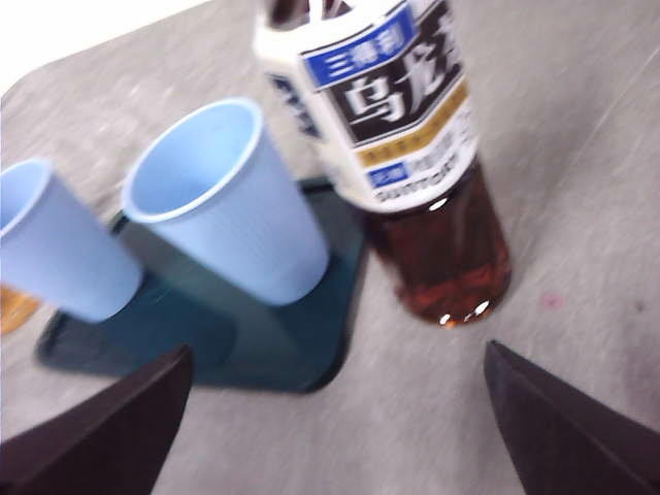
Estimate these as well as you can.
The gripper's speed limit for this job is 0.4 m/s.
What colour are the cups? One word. Blue
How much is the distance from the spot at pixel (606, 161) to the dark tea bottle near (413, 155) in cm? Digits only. 17.1
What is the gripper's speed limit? The gripper's speed limit is 0.4 m/s.
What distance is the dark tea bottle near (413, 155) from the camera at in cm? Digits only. 15.7
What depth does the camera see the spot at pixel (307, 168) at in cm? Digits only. 37.5
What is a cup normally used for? A cup is normally used for holding a drink.
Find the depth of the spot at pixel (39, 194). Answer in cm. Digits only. 28.8
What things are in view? Two cups, a tray, a labelled bottle and gripper fingers.
